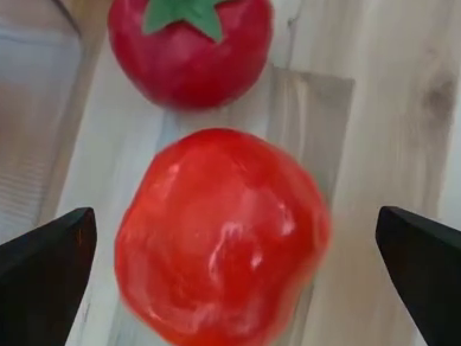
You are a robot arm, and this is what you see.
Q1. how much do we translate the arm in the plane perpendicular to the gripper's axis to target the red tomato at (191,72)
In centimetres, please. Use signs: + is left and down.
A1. [1.4, -3.8]

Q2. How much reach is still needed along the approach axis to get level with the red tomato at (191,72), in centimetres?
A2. 4.1

